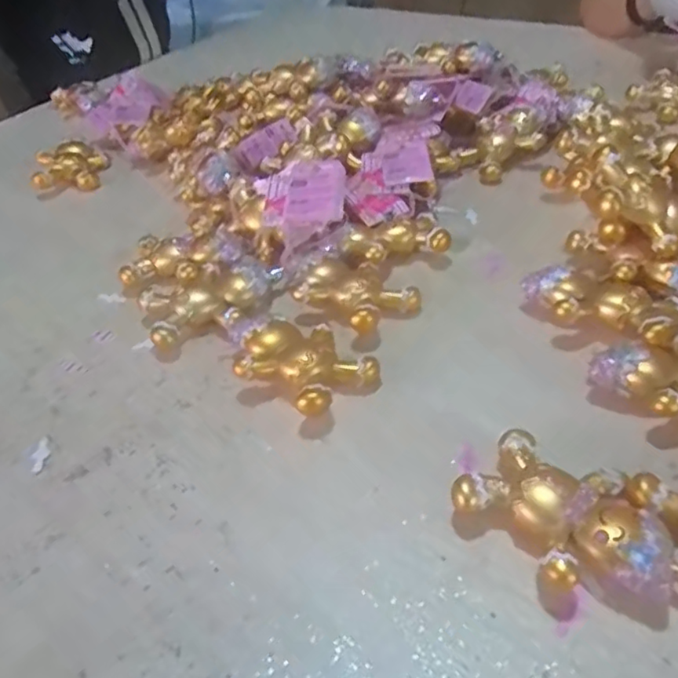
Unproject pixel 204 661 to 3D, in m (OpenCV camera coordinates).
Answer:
(-0.069, 0.166, 0.314)

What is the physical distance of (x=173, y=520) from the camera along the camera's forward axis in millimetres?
379

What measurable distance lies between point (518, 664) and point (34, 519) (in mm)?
298

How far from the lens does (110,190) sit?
2.493 ft

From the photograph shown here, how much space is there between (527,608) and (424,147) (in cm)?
45.2

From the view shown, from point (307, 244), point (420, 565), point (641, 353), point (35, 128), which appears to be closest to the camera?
point (420, 565)

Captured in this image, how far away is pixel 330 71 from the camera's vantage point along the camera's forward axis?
751 millimetres

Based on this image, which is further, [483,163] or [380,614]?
[483,163]

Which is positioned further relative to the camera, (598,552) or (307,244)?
(307,244)

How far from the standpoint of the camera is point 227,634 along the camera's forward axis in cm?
32.4

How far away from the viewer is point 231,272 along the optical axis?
531mm

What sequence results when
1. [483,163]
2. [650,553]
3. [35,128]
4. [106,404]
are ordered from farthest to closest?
[35,128], [483,163], [106,404], [650,553]

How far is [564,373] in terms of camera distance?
44.5 cm

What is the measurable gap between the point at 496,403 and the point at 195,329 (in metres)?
0.251

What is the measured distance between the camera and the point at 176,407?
0.454 m

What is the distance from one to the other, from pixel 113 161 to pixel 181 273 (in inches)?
12.94

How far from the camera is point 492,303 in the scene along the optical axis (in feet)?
1.691

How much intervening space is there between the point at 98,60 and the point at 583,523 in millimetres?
1158

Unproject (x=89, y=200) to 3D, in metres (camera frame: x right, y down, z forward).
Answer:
(-0.308, -0.171, 0.755)

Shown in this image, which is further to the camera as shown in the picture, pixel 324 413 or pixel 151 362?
pixel 151 362

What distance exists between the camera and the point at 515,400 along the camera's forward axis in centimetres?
42.5

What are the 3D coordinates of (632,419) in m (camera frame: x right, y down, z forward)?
(0.196, 0.054, 0.408)

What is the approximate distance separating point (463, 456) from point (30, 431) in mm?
312
